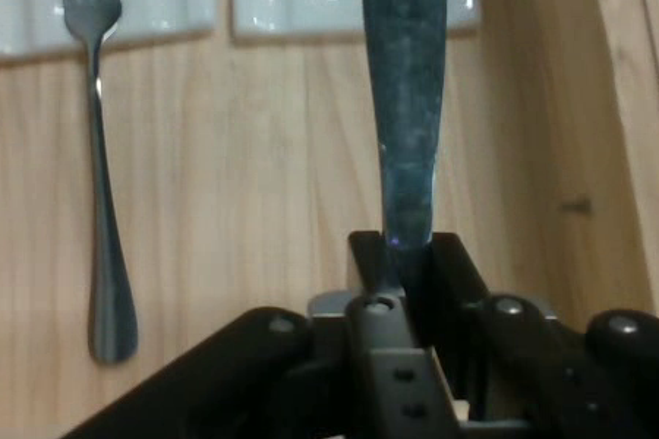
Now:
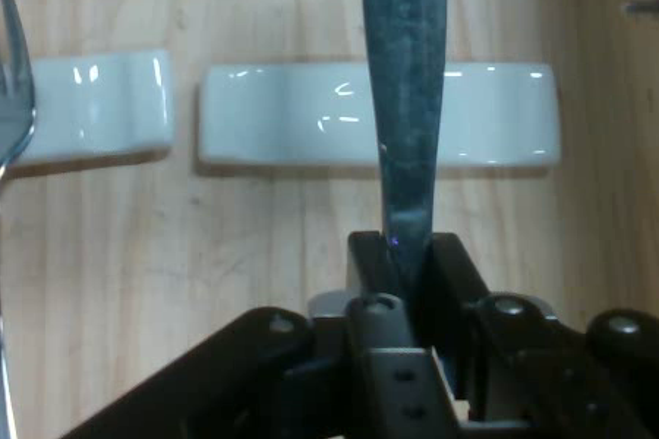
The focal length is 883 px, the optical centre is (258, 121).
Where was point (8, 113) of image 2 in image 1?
[104, 7]
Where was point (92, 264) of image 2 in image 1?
[162, 108]
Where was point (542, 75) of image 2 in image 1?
out of view
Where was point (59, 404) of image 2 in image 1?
[143, 200]
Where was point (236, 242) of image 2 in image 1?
[260, 91]
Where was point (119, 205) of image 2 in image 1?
[179, 70]
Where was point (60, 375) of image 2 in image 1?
[143, 181]
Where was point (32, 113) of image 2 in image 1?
[120, 7]
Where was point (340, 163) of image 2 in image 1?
[330, 32]
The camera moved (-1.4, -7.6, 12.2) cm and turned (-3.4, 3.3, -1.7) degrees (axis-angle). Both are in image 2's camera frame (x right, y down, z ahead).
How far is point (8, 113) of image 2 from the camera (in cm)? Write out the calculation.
Match in image 1: (104, 7)
Lens distortion: small
With the camera's turn undone = (104, 7) rotated by (3.4, -3.3, 1.7) degrees = (54, -54)
Parallax in y = -54 − 113 = -167 px
Pixels from centre = -54 − 121 = -175 px
Depth = (focal length × move down − pixels from centre × move ahead) / parallax = (883 × (-7.6) − (-175) × 12.2) / (-167) = (-6710.8 − (-2135)) / (-167) = -4575.8 / (-167) = 27.4 cm
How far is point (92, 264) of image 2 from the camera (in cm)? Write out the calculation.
Match in image 1: (162, 108)
Lens distortion: small
With the camera's turn undone = (162, 108) rotated by (3.4, -3.3, 1.7) degrees = (111, 52)
Parallax in y = 52 − 264 = -212 px
Pixels from centre = 52 − 121 = -69 px
Depth = (focal length × move down − pixels from centre × move ahead) / parallax = (883 × (-7.6) − (-69) × 12.2) / (-212) = (-6710.8 − (-841.8)) / (-212) = -5869 / (-212) = 27.7 cm
